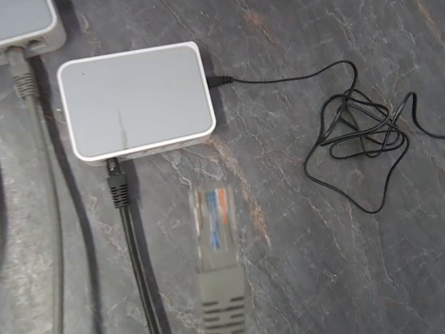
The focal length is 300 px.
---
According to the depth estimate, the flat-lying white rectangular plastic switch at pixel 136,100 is twenty-two centimetres from the camera.
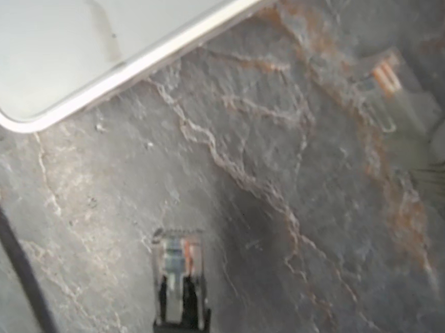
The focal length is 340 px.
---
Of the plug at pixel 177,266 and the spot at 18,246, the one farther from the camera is the spot at 18,246.
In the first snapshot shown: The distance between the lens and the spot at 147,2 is twenty-six centimetres.
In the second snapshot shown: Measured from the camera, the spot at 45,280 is eleven centimetres away.
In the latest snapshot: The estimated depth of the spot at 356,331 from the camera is twelve centimetres.
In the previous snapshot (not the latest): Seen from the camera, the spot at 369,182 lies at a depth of twenty-seven centimetres.
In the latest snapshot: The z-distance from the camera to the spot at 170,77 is ten centimetres.
